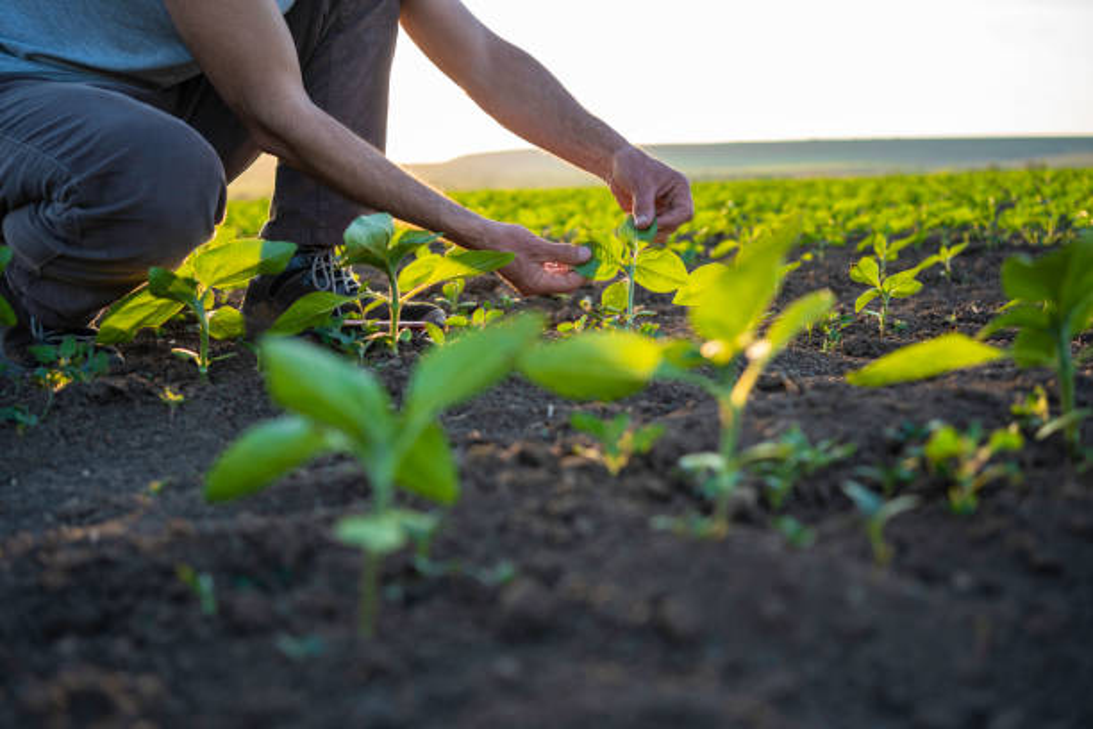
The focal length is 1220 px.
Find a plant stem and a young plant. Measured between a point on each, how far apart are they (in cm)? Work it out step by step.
Plant stem: at (1067, 390), depth: about 86.7 cm
Young plant: at (370, 433), depth: about 70.8 cm
Offset in the image plane: about 47.2 cm
Depth offset = 86.7 - 70.8 = 15.9 cm
Straight-line distance = sqrt(offset in the image plane^2 + depth offset^2) = sqrt(47.2^2 + 15.9^2) = 49.8 cm
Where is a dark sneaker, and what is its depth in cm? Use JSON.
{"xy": [311, 281], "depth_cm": 145.6}
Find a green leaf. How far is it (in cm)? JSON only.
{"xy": [926, 361], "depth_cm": 83.1}
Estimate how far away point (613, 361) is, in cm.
74.7
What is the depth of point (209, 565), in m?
0.791
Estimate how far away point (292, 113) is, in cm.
120.8
